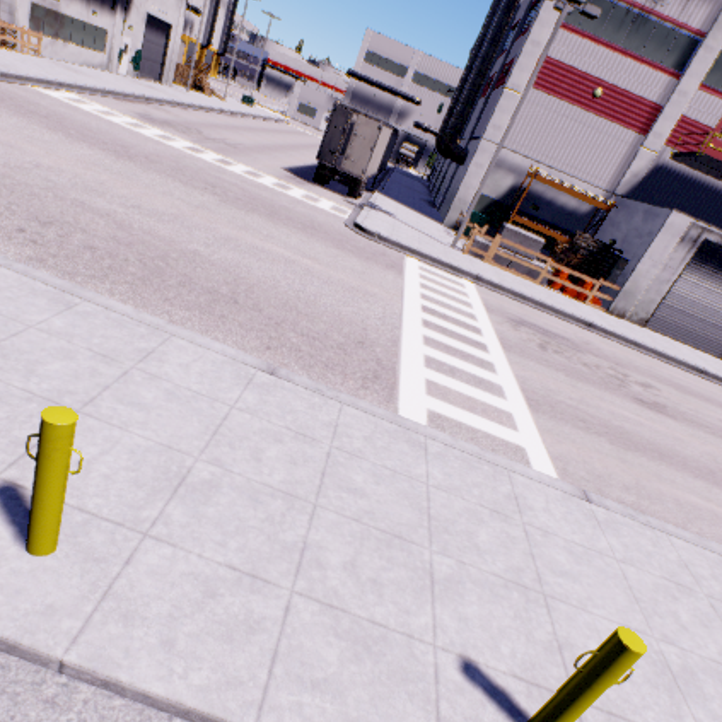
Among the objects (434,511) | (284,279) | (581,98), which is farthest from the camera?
(581,98)

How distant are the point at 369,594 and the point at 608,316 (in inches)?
983

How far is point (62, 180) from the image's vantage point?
13.4m

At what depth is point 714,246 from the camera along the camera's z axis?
26582 millimetres

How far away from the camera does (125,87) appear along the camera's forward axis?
35336 millimetres

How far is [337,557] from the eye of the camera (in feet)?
16.1

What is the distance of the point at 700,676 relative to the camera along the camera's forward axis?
546 cm

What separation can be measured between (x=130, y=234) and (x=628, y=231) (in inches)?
1007

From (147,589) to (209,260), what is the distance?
947cm

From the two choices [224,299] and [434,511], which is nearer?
[434,511]

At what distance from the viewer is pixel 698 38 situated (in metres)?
30.7

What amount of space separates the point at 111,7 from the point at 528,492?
1818 inches

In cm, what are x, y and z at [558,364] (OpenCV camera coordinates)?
(554, 21, 1604)

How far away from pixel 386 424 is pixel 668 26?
3214cm

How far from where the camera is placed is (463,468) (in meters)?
7.51

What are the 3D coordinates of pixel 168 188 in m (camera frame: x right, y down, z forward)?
(-5.87, -5.08, 16.85)

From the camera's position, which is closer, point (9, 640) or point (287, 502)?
point (9, 640)

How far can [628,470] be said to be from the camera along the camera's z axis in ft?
35.1

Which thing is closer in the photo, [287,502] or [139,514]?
[139,514]

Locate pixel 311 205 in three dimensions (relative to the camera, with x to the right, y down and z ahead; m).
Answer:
(-2.21, -6.44, 24.20)

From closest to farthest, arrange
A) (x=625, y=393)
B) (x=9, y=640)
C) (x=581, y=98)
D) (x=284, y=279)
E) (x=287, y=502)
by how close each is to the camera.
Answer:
1. (x=9, y=640)
2. (x=287, y=502)
3. (x=284, y=279)
4. (x=625, y=393)
5. (x=581, y=98)

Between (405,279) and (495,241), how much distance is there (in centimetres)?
991

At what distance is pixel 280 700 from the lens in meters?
3.42
